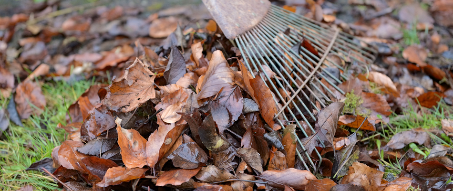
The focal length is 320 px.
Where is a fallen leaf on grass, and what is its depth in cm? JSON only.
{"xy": [131, 89], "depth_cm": 56.1}
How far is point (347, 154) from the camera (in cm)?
52.1
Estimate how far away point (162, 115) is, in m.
0.54
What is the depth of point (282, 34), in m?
0.73
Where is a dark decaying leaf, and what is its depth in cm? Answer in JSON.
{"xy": [264, 100], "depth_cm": 54.1}
